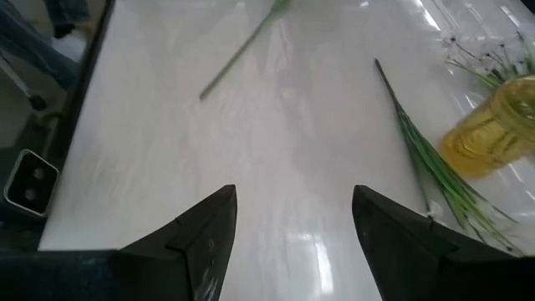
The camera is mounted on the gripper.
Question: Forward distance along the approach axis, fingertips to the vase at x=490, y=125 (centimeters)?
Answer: 15.2

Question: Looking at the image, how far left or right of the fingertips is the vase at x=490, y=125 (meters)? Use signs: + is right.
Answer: 0.198

